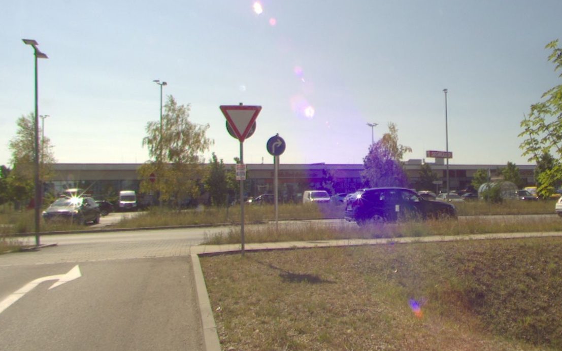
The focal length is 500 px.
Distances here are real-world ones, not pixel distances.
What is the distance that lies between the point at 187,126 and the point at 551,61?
31.5 metres

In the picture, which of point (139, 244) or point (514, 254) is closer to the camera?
point (514, 254)

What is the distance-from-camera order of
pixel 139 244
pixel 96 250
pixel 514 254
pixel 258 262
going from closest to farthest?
pixel 258 262 < pixel 514 254 < pixel 96 250 < pixel 139 244

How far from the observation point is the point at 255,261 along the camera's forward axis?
31.2ft

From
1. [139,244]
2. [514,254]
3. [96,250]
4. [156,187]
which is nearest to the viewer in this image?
[514,254]

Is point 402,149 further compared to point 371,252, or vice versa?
point 402,149

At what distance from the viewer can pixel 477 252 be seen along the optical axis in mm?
10078

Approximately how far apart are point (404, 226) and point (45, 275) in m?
10.7

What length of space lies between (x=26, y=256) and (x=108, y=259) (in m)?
2.95

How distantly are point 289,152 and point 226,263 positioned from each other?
6251 millimetres

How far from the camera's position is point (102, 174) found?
77.8 metres

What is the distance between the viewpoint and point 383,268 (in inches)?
356

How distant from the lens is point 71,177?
76.7 meters

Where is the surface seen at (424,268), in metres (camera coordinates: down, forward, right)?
(1.73, 9.32, 2.76)

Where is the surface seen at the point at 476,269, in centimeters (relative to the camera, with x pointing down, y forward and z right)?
(180, 943, 386)

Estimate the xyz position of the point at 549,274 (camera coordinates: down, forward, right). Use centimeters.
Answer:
(194, 941, 540)

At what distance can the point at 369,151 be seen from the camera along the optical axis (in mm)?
42684

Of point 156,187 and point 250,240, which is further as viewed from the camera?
point 156,187

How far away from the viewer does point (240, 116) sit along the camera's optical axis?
10.2 m

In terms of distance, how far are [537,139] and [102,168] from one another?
237 ft

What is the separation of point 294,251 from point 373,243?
2546mm

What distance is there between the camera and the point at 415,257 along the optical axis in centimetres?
980

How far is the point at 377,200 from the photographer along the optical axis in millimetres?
19181
